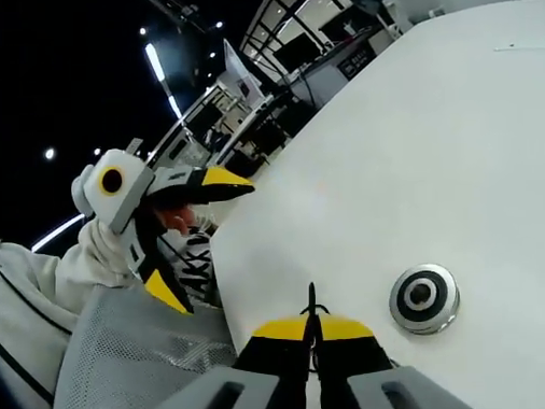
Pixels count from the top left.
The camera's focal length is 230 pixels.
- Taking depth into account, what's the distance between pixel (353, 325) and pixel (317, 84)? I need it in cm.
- Roughly 231.7 cm.
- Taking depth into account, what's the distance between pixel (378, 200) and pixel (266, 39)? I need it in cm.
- Roughly 531.1 cm.
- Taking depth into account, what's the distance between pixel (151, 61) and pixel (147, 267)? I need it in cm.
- Roughly 316.3 cm.
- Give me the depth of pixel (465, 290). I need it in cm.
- Roughly 8.9 cm.
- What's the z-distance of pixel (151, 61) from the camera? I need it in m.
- Roughly 2.222 m.
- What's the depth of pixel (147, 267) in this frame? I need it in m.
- Roughly 0.182 m.
